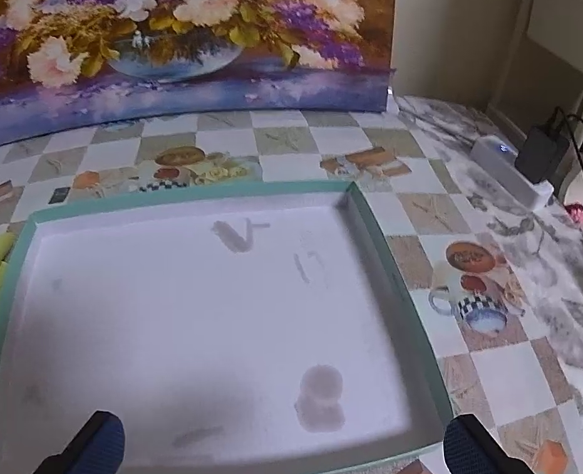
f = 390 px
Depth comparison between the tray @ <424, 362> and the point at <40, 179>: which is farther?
the point at <40, 179>
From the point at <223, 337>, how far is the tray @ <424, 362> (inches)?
about 5 inches
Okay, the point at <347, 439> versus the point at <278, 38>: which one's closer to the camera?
the point at <347, 439>
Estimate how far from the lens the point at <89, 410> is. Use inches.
about 8 inches
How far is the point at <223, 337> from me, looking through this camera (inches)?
about 10 inches
